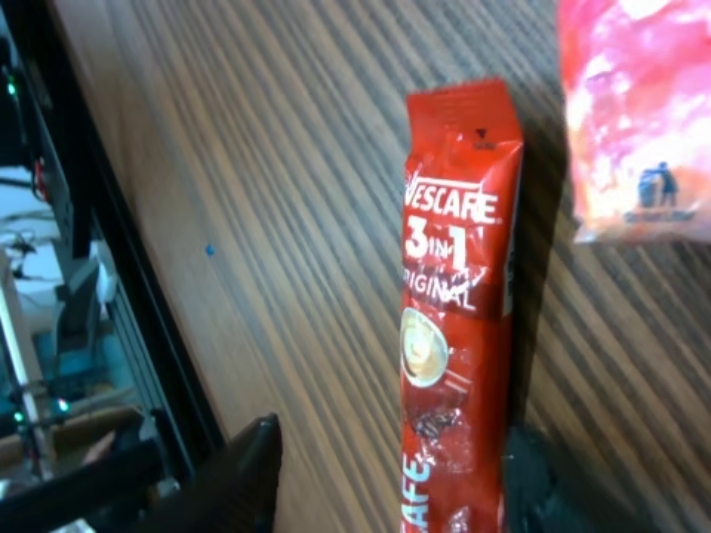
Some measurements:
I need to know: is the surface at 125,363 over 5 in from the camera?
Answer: Yes
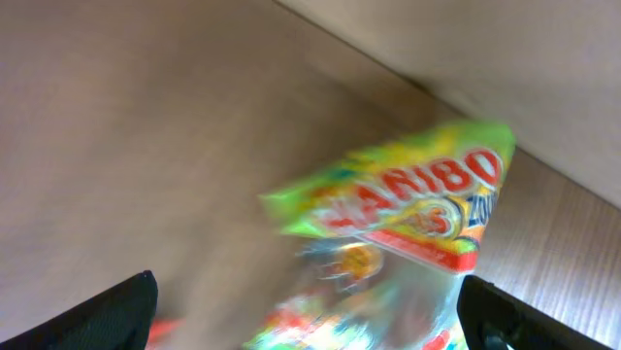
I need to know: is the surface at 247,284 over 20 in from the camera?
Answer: No
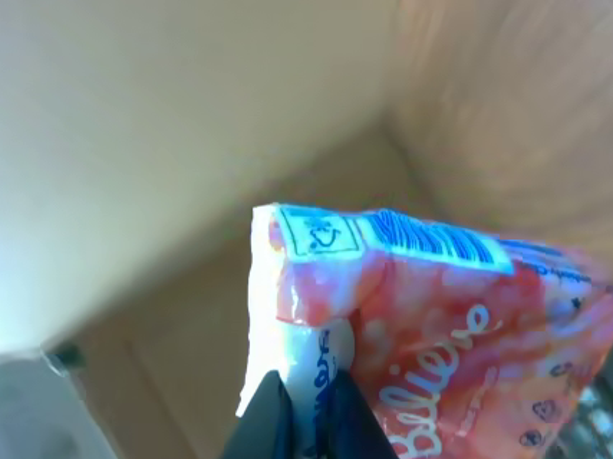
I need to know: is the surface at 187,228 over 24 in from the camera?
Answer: Yes
